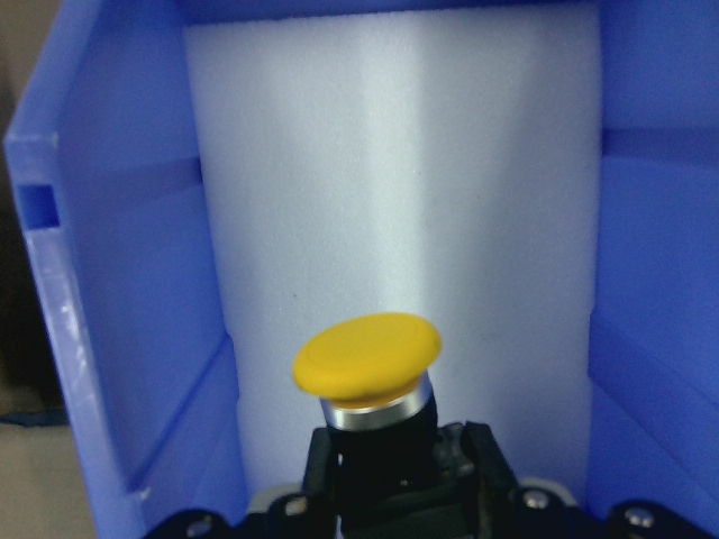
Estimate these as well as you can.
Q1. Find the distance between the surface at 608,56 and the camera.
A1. 8.5 inches

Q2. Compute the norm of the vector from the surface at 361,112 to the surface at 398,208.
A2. 1.7 inches

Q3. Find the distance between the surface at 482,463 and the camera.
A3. 5.2 inches

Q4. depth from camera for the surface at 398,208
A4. 9.2 inches

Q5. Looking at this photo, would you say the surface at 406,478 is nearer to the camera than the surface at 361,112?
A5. Yep

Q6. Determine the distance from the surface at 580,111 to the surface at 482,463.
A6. 6.4 inches

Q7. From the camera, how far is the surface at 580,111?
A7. 8.9 inches

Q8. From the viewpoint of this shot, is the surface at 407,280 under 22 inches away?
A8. Yep

